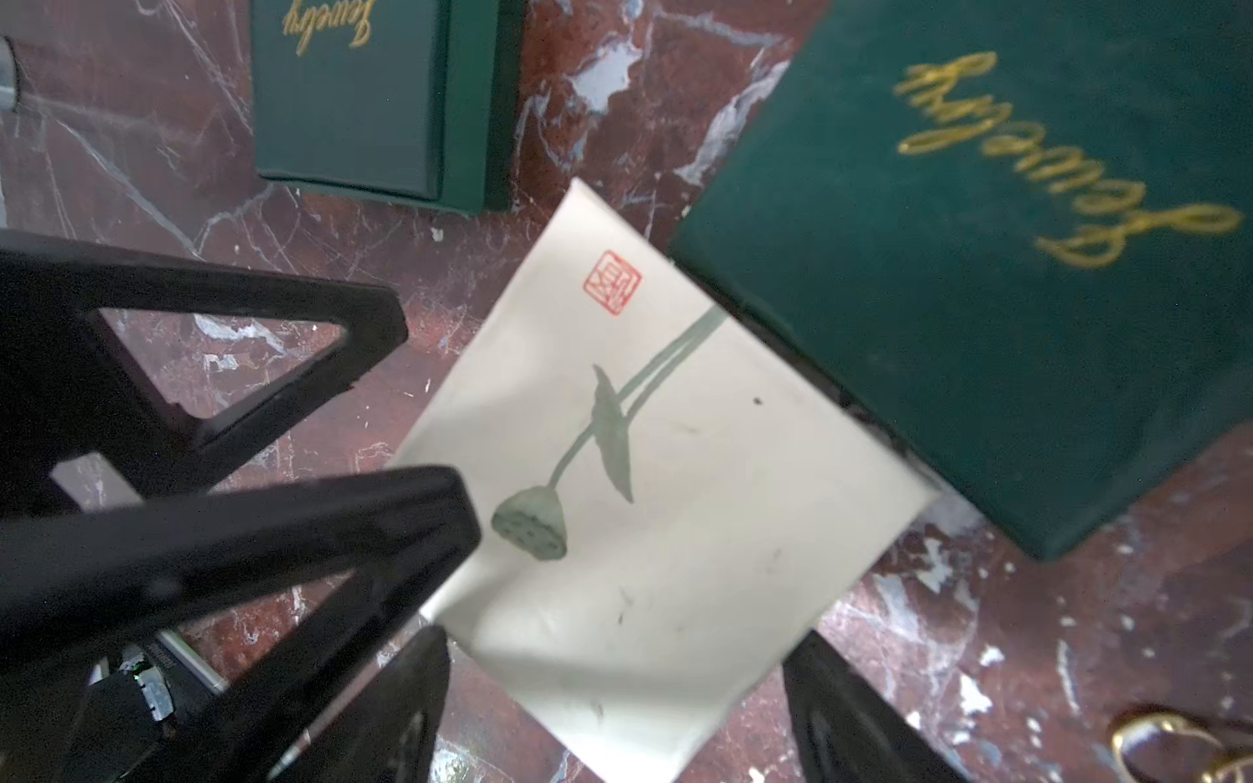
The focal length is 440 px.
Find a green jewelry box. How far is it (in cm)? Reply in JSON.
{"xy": [385, 83], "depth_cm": 11.9}
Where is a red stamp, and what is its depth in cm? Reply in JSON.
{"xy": [615, 278], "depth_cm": 8.5}
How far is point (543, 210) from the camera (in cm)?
14.4
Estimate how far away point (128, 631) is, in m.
0.042
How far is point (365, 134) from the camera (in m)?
0.125
